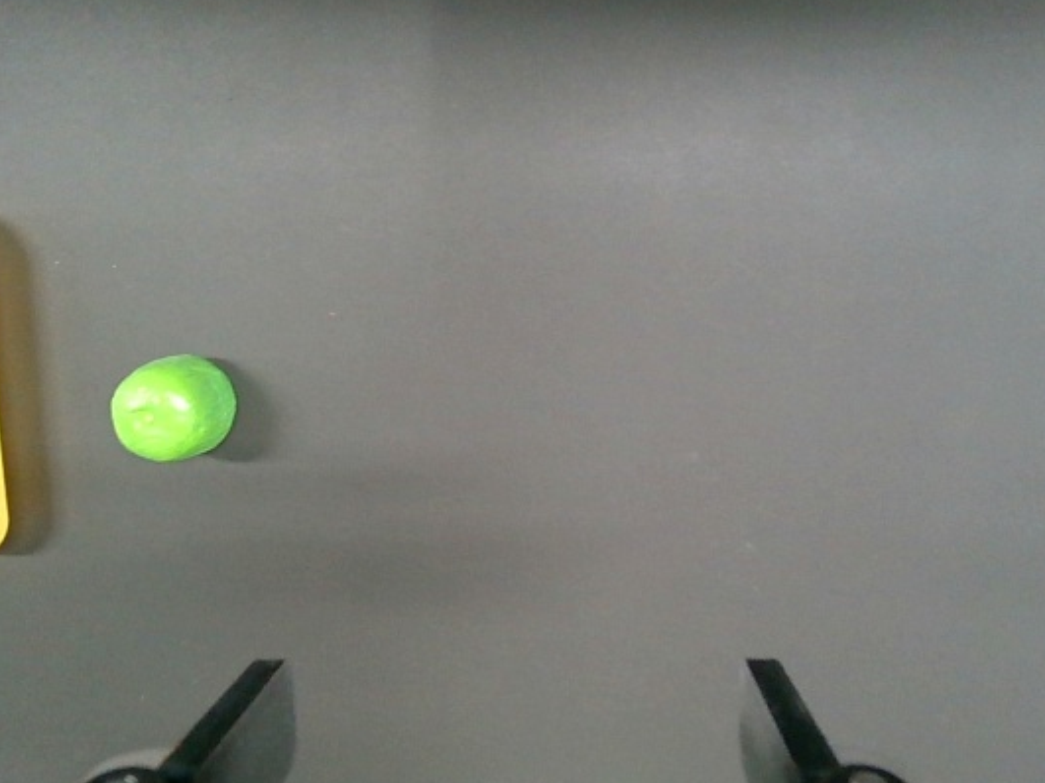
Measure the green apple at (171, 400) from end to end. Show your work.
Real span ~ 6.9 cm
Endpoints: (158, 361), (190, 456)
Apparent span = sqrt((190 - 158)**2 + (456 - 361)**2) = 100 px
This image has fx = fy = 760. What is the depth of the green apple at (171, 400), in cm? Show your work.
Depth = focal length * real span / apparent span = 760 * 6.9 / 100 = 52.4 cm
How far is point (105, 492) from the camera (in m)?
0.60
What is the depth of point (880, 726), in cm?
63.0
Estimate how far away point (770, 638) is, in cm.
61.5
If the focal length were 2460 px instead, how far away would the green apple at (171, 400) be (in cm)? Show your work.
Depth = focal length * real span / apparent span = 2460 * 6.9 / 100 = 169.7 cm
